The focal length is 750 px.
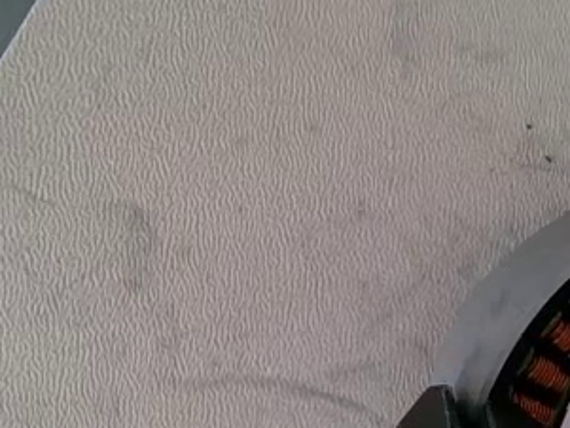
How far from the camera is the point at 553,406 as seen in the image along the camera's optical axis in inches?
3.69

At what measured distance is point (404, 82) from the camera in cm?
12.6

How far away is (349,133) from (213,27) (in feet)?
0.09

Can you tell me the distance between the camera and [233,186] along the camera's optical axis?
123mm

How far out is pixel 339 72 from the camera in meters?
0.12

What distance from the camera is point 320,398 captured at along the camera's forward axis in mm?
124

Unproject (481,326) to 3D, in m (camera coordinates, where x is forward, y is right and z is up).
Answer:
(0.103, 0.028, -0.016)

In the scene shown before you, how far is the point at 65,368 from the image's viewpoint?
12.0 centimetres

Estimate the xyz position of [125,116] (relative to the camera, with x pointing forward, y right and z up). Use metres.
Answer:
(0.122, -0.024, 0.015)

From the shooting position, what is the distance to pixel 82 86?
0.398 ft

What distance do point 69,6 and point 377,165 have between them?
0.174 feet

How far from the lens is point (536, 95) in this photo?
12.8 cm

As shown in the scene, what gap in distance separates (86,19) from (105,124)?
1.6 cm

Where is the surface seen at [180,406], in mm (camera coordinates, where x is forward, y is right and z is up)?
(121, -17, -31)

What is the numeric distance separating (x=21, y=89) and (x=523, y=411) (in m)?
0.09

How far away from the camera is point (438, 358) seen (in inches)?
4.90

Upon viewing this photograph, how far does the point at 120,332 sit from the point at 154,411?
1.4cm

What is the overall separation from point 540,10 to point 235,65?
0.05 meters
